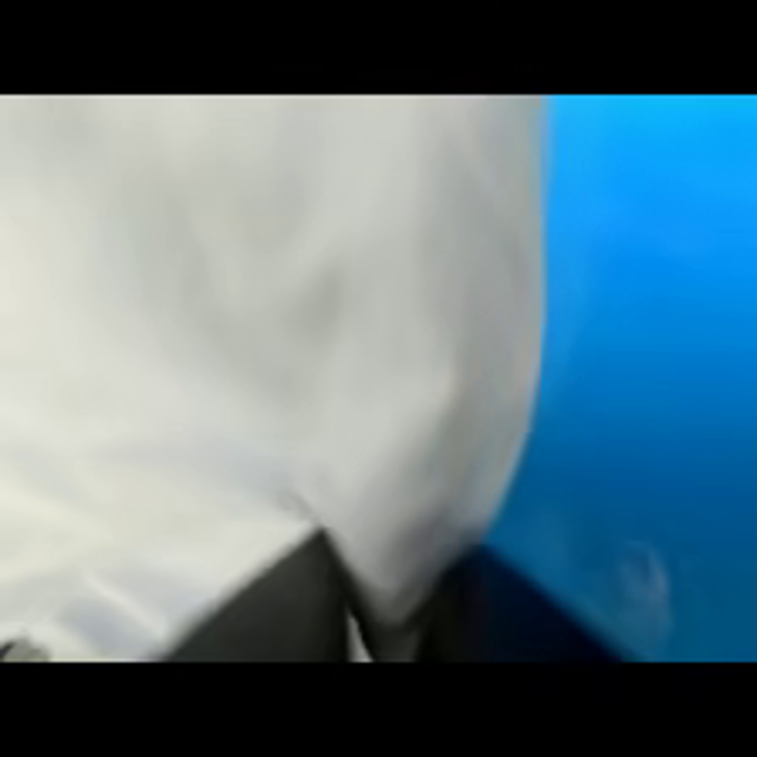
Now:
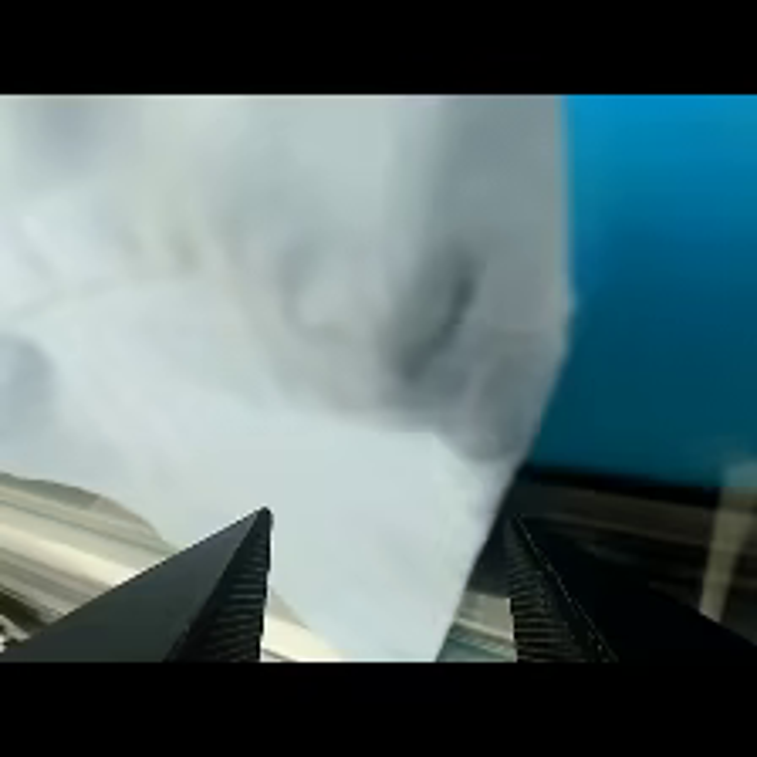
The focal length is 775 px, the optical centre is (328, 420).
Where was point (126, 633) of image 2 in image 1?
on the gripper
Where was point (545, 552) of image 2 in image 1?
on the gripper
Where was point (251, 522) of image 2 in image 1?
on the gripper
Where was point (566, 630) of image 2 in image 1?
on the gripper
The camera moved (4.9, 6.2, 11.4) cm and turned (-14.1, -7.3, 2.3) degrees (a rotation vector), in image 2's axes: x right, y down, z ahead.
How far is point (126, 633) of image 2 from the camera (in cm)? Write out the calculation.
Same point in image 1: it moves with the camera, so can't triangulate
Depth by eye ≈ 10.7 cm
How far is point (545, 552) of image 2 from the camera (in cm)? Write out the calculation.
Same point in image 1: it moves with the camera, so can't triangulate
Depth by eye ≈ 14.2 cm
